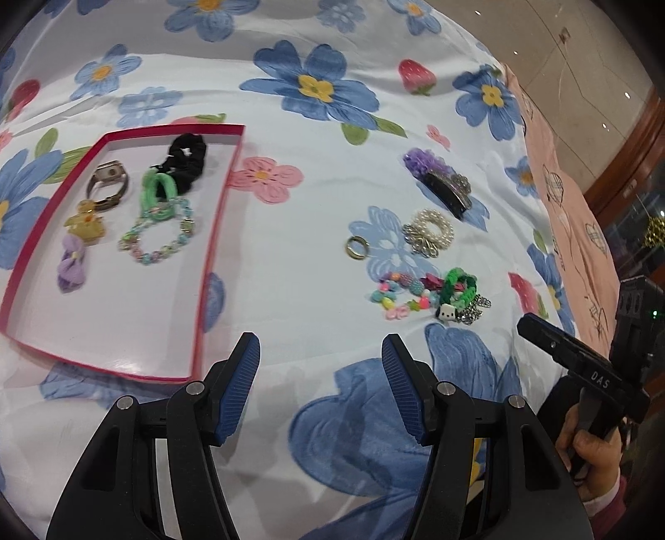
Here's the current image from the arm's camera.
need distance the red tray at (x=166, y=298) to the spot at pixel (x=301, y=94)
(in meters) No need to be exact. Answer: Close to 0.42 m.
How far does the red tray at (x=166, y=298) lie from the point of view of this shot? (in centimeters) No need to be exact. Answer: Looks like 17 cm.
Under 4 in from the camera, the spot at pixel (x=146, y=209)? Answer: No.
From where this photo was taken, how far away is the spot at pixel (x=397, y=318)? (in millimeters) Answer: Roughly 209 mm from the viewpoint.
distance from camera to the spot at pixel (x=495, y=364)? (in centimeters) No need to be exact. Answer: Roughly 19 cm.
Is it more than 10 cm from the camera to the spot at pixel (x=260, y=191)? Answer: Yes.
